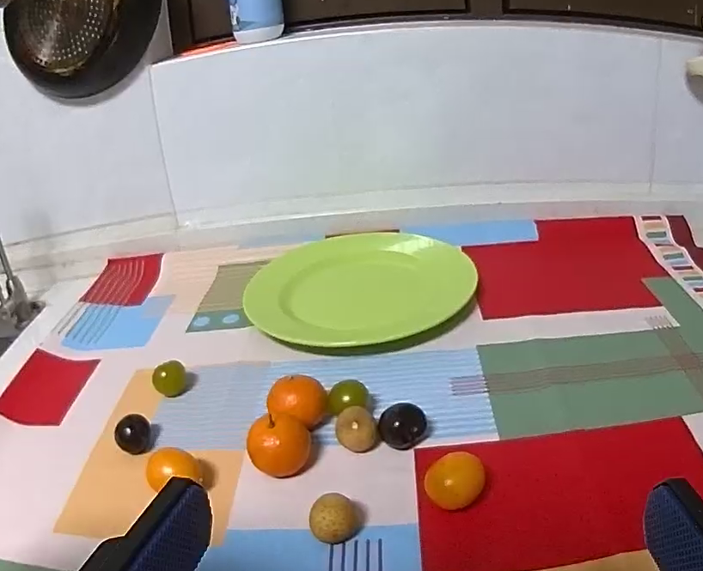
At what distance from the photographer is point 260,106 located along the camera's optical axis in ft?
1.830

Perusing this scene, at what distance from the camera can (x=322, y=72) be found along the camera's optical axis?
53.7 centimetres

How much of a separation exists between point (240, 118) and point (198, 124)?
0.050m

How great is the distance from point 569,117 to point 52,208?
2.142ft

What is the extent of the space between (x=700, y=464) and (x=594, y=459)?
0.235ft

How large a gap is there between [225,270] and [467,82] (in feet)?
1.101

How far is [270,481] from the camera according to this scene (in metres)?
0.307

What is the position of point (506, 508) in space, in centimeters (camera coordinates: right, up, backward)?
(8.3, -12.3, -26.4)

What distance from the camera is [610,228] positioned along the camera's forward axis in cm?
55.2

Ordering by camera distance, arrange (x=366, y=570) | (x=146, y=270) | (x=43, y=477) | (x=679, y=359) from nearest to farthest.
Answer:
(x=366, y=570) < (x=43, y=477) < (x=679, y=359) < (x=146, y=270)

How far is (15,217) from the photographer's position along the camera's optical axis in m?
0.634

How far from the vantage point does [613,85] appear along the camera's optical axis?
20.21 inches

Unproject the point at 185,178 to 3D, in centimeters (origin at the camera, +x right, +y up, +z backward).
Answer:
(-20.0, 12.8, -60.1)

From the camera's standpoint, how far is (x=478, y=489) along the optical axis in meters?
0.261

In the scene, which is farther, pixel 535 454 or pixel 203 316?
pixel 203 316

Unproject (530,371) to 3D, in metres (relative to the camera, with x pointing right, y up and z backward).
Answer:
(0.131, -0.063, -0.370)

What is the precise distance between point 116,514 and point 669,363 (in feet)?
1.343

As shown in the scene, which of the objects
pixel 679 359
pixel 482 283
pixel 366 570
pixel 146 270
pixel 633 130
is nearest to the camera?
pixel 366 570

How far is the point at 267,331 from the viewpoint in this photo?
430 millimetres

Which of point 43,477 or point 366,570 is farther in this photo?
point 43,477

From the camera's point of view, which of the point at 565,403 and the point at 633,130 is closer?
the point at 565,403

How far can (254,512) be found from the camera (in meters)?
0.286

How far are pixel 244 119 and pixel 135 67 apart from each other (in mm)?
149
